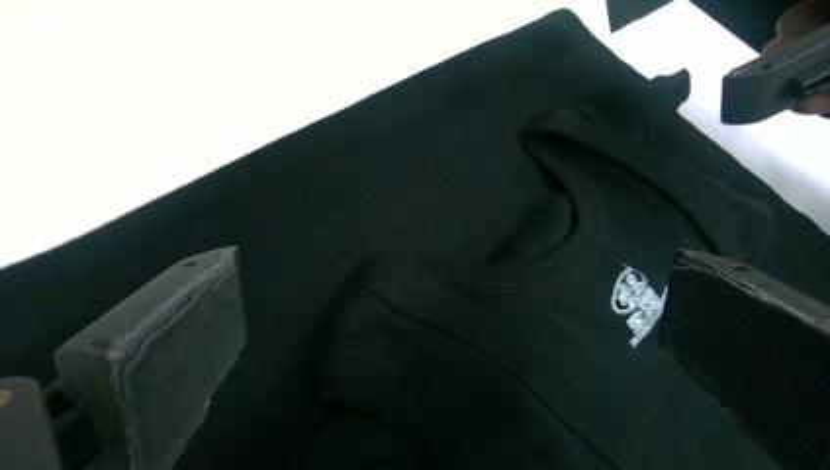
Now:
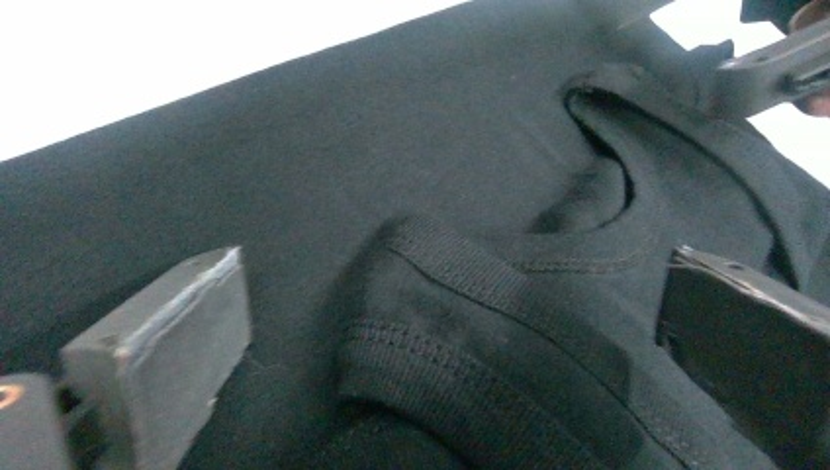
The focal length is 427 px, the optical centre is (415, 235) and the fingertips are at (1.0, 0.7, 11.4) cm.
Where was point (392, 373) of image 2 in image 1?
[357, 381]
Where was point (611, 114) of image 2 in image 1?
[564, 152]
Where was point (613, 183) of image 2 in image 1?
[560, 214]
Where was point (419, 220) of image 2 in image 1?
[387, 259]
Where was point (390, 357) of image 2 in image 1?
[356, 369]
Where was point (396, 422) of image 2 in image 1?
[361, 417]
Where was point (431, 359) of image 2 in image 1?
[385, 369]
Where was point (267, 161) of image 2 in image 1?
[264, 220]
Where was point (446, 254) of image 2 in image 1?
[406, 286]
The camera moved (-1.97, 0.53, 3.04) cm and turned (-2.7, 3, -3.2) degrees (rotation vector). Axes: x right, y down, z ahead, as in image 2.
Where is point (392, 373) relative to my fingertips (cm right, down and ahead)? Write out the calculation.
In image 1: (357, 381)
Lens distortion: small
Corrected for the turn = (357, 381) rotated by (2.7, -3, 3.2) degrees = (328, 356)
Shift in x = 328 - 392 = -64 px
Pixels from centre = 328 - 415 = -87 px
Depth = (focal length * move right - pixels from centre * move ahead) / shift = (427 * (-1.97) - (-87) * 3.04) / (-64) = (-841.19 - (-264.48)) / (-64) = -576.71 / (-64) = 9.0 cm
Right of the camera = (x - centre x) * depth / focal length = (392 - 415) * 9.0 / 427 = -0.5 cm
Down from the camera = (y - centre y) * depth / focal length = (373 - 235) * 9.0 / 427 = 2.9 cm
From the fingertips = (right, down, depth) - fingertips = (-0.5, 2.9, 9.0) - (1.0, 0.7, 11.4) = (-1.5, 2.2, -2.4) cm
Would closing now pinch that exact spot? maybe
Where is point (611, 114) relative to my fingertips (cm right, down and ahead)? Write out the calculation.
In image 1: (564, 152)
Lens distortion: small
Corrected for the turn = (564, 152) rotated by (2.7, -3, 3.2) degrees = (546, 140)
Shift in x = 546 - 611 = -65 px
Pixels from centre = 546 - 415 = 131 px
Depth = (focal length * move right - pixels from centre * move ahead) / shift = (427 * (-1.97) - 131 * 3.04) / (-65) = (-841.19 - 398.24) / (-65) = -1239.43 / (-65) = 19.1 cm
Right of the camera ~ 8.9 cm
Down from the camera ~ -5.5 cm
From the fingertips = (right, down, depth) - fingertips = (8.9, -5.5, 19.1) - (1.0, 0.7, 11.4) = (7.9, -6.2, 7.7) cm
Would closing now pinch that exact spot? no
